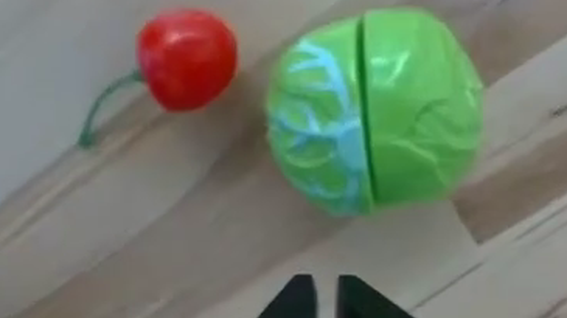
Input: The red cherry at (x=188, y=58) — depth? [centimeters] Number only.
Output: 12.3
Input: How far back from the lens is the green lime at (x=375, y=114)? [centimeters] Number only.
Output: 10.9
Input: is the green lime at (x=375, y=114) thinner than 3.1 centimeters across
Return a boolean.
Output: false
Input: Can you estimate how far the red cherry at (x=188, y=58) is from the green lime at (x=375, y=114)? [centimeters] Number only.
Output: 4.8
